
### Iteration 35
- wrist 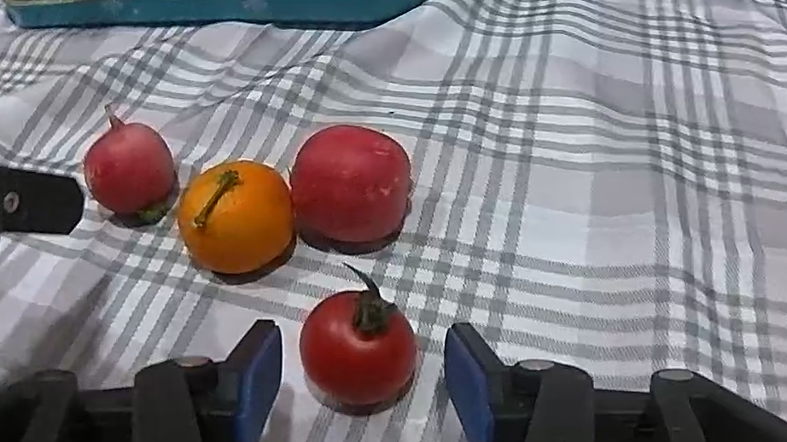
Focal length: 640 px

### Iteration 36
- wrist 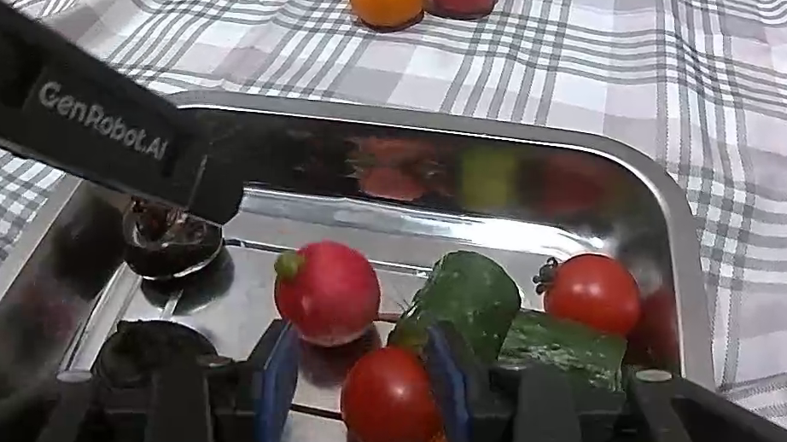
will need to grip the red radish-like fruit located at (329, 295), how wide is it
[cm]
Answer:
3.6
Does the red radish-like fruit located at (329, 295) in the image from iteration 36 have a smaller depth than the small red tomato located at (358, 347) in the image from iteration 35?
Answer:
no
